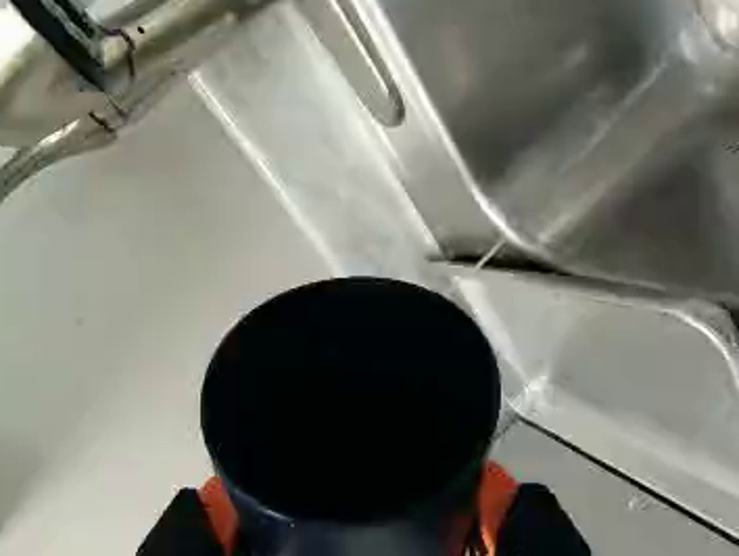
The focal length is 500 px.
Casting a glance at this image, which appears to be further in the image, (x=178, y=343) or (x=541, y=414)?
(x=541, y=414)

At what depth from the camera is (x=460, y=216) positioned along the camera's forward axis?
43.9cm

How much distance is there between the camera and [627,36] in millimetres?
401

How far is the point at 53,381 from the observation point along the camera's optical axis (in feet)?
1.432

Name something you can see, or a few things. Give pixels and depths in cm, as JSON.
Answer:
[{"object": "metal tray", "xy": [652, 381], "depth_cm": 35.5}]

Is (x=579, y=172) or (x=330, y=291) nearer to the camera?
(x=330, y=291)

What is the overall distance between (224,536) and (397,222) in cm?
40.3

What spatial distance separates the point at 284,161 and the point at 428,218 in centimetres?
14.0

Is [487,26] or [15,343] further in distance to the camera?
[15,343]

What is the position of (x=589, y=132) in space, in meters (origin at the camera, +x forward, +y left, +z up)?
(0.387, -0.157, 0.100)

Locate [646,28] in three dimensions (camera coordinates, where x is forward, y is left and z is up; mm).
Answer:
(399, -196, 173)

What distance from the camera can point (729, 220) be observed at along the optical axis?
29.7cm

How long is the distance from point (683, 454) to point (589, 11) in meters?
0.339

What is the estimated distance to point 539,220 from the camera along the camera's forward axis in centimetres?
38.8

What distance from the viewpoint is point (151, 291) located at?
46.2 centimetres

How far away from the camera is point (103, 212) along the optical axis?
44.1cm

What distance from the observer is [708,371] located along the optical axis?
290mm

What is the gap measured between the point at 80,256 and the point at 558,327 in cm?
40.9
